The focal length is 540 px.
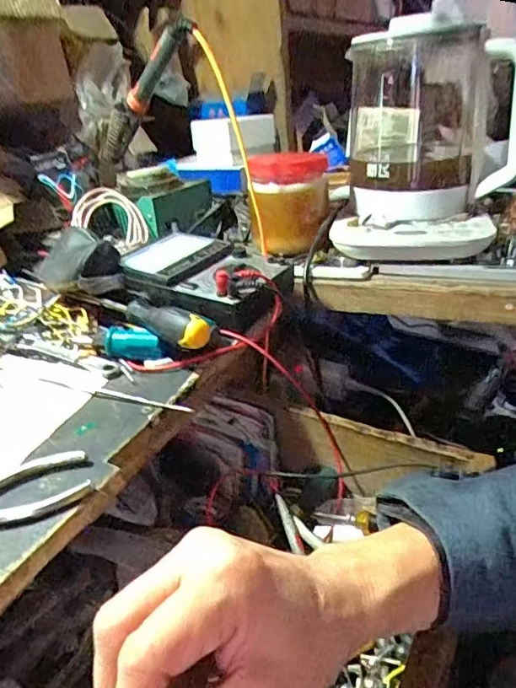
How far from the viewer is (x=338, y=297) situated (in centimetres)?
56.5

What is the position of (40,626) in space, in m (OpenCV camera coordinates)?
(-0.156, 0.202, 0.385)

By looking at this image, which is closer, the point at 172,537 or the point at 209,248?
the point at 172,537

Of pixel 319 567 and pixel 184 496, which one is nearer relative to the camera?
pixel 319 567

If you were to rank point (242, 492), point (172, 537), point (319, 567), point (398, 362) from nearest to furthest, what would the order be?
point (319, 567), point (172, 537), point (242, 492), point (398, 362)

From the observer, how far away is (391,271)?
0.55 m

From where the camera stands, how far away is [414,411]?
2.764ft

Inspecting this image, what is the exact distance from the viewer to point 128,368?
1.498ft

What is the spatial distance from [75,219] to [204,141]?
0.28 metres

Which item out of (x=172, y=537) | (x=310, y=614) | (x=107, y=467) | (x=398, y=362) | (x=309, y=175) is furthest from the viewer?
(x=398, y=362)

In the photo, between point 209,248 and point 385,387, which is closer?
point 209,248

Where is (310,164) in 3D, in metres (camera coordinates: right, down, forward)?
(0.057, -0.192, 0.579)

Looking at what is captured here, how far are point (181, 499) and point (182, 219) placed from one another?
35.1 cm

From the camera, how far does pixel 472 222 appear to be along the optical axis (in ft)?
1.83

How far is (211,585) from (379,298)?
0.38 m

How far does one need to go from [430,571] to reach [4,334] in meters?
0.42

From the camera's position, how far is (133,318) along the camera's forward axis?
0.47m

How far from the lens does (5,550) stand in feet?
0.98

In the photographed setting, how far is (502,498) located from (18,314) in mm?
453

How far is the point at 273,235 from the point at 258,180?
6.2cm

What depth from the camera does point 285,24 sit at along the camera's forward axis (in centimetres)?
94.2

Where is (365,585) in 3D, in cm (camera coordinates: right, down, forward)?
(5.3, 12.0, 26.8)

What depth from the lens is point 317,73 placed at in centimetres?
78.4
